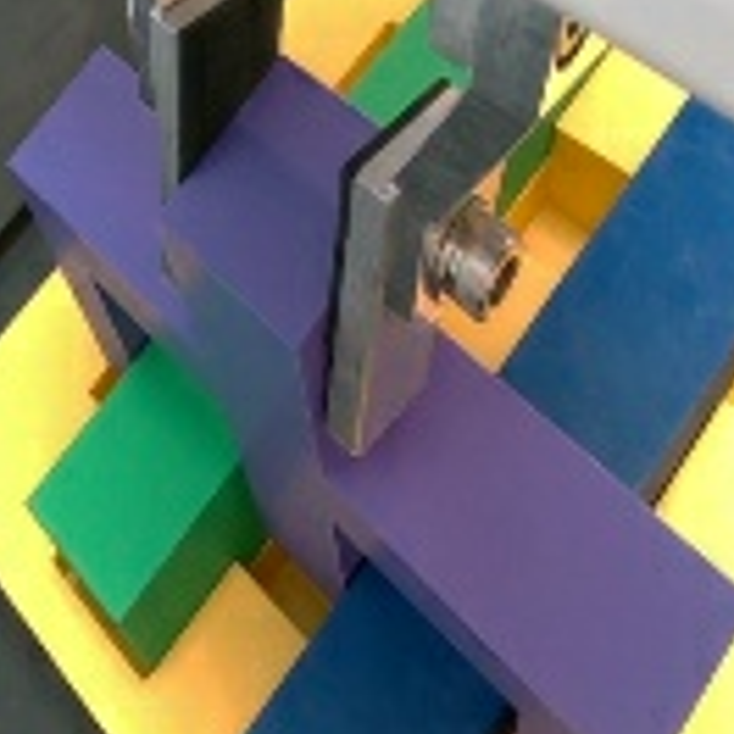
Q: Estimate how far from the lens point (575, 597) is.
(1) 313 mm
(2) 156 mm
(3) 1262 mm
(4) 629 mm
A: 2
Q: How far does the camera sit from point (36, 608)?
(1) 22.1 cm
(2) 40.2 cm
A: 1
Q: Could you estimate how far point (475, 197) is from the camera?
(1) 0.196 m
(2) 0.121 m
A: 2
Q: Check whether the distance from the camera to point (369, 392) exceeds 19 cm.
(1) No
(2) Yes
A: 1
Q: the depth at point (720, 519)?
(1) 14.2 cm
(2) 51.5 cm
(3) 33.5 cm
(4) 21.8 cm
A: 4
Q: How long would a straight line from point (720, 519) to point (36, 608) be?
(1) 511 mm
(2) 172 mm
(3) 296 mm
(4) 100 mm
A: 2
